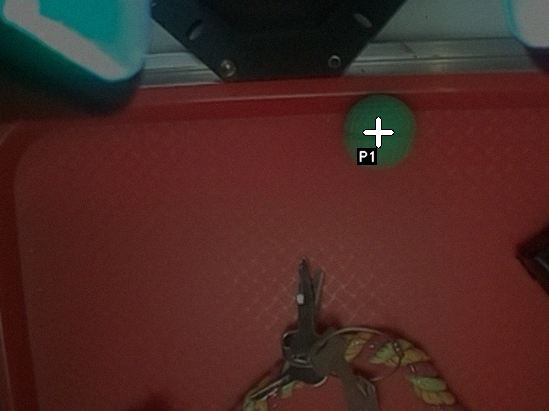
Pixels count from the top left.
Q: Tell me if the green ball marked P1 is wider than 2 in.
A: No.
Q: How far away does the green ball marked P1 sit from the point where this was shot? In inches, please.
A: 10.3 in.
